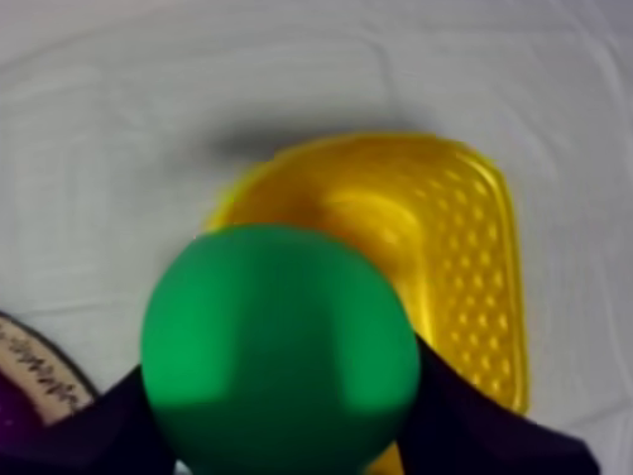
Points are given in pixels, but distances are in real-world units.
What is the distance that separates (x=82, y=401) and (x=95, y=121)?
228 mm

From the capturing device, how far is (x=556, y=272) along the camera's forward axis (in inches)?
14.97

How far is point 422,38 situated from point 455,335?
0.247 m

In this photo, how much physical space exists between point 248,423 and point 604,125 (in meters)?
0.438

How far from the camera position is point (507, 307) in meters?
0.288

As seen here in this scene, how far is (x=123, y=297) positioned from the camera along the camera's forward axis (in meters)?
0.363

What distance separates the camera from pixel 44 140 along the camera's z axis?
0.369 m

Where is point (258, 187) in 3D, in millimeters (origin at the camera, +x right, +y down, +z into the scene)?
(-33, -28, 277)

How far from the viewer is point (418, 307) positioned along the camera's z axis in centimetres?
37.3

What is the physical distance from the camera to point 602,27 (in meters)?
0.402

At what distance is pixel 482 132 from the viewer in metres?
0.386

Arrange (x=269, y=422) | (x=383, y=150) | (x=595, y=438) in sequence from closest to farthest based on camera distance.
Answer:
1. (x=269, y=422)
2. (x=383, y=150)
3. (x=595, y=438)

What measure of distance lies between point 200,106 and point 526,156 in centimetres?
27.3

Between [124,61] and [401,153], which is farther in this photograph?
[124,61]

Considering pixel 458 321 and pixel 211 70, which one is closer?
pixel 458 321

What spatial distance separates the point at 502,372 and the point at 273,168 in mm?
192

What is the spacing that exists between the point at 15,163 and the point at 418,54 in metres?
0.360

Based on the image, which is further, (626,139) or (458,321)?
(626,139)

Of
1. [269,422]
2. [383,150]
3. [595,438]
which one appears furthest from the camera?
[595,438]

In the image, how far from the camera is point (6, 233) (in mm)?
361

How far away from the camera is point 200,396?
8.9cm

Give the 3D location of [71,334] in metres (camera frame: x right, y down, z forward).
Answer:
(-0.198, 0.078, 0.358)

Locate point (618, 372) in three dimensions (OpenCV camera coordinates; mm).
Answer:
(277, 123, 377)
